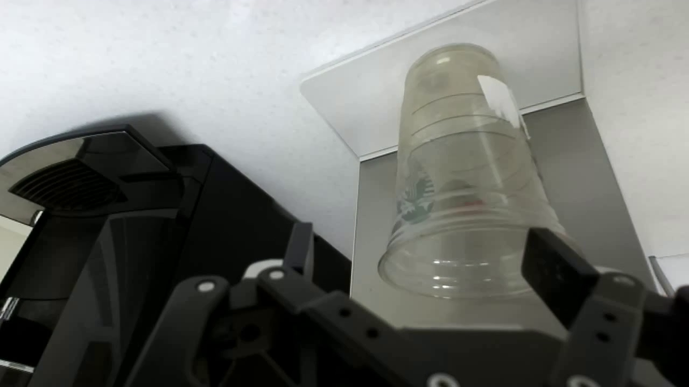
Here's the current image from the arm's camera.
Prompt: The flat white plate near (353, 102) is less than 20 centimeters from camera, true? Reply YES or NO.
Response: NO

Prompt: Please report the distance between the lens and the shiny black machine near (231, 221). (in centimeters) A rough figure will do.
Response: About 40 centimeters

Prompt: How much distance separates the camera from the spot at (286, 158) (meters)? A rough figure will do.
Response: About 0.41 meters

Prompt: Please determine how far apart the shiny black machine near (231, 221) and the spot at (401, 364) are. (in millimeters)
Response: About 348 millimeters

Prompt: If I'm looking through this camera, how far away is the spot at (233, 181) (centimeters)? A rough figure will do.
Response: About 41 centimeters

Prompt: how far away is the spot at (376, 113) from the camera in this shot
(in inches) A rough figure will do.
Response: About 12 inches

